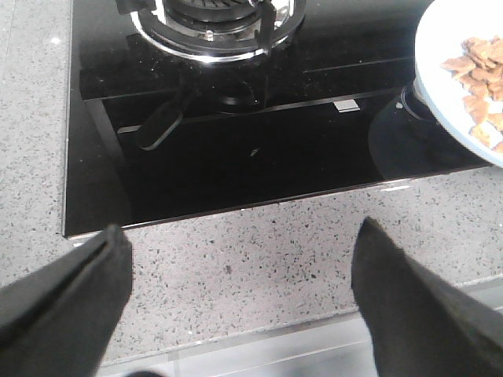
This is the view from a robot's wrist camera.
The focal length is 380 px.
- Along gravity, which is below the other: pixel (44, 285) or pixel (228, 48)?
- It's pixel (228, 48).
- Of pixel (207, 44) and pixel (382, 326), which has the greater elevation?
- Pixel (382, 326) is higher.
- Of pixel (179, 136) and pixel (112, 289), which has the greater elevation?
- Pixel (112, 289) is higher.
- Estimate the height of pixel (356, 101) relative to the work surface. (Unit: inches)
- It's 0.0 inches up.
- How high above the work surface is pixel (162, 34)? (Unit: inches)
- Its height is 0.7 inches.
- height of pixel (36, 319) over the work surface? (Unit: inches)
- It's 7.5 inches up.
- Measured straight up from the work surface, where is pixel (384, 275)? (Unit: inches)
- Its height is 6.6 inches.
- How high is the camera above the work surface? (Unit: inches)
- The camera is at 10.3 inches.
